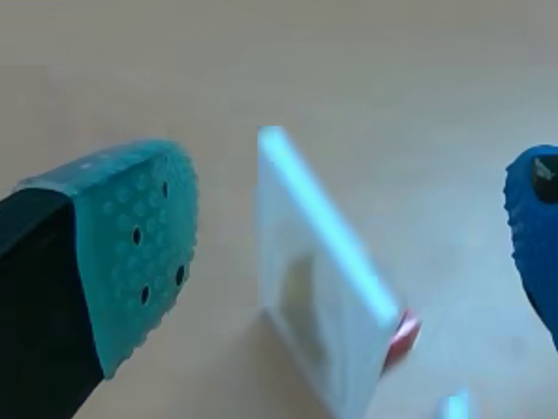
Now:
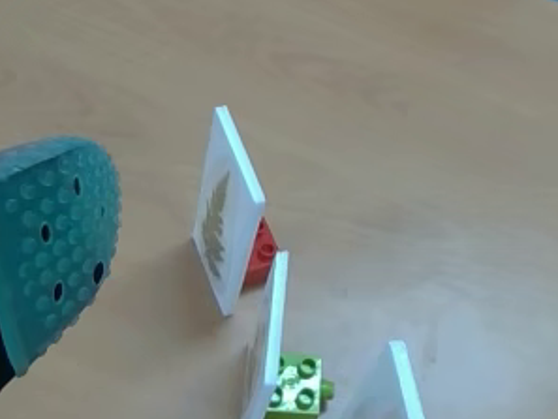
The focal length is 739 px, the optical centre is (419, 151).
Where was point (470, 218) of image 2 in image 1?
out of view
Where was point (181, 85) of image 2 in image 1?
[193, 60]
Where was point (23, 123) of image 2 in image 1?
out of view
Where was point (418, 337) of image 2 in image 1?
out of view
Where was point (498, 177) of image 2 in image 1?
out of view
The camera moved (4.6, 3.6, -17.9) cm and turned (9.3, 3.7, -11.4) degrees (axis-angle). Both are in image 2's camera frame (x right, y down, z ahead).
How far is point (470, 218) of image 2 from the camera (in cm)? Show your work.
Match in image 1: out of view, so can't triangulate
Estimated depth ≈ 50.2 cm
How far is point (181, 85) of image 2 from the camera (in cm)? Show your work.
Match in image 1: (193, 60)
Lens distortion: small
Without the rotation = (193, 60) rotated by (-9.3, -3.7, 11.4) degrees = (154, 131)
Parallax in y = 131 − 85 = 46 px
Pixels from centre = 131 − 151 = -20 px
Depth = (focal length × move down − pixels from centre × move ahead) ÷ parallax = (739 × 3.6 − (-20) × (-17.9)) ÷ 46 = (2660.4 − 358) ÷ 46 = 2302.4 ÷ 46 = 50.1 cm
